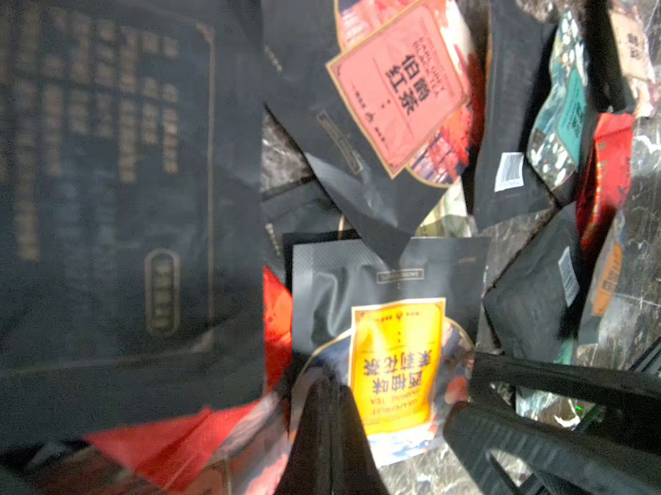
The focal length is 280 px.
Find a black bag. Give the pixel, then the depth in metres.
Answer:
(96, 192), 0.057 metres

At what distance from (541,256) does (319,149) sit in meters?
0.149

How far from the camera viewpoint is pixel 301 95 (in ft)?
0.250

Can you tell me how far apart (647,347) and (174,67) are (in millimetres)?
505

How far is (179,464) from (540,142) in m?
0.190

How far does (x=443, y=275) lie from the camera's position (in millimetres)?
116

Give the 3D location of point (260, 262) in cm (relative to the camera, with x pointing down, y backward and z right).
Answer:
(0.4, -7.4, -1.8)

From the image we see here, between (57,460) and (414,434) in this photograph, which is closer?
(57,460)

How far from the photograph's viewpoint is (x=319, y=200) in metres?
0.087

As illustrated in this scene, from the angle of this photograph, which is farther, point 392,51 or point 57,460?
point 392,51

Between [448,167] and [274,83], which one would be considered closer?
[274,83]

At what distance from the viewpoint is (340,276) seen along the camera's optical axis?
92 mm

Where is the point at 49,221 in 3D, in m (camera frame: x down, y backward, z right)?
(-0.005, -0.054, -0.054)

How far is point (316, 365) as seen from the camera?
9.4 centimetres

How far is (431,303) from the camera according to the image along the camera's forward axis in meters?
0.113

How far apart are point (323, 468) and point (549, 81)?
18.4cm

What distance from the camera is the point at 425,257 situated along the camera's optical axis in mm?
110

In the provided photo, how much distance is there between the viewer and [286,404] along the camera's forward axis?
3.66 inches
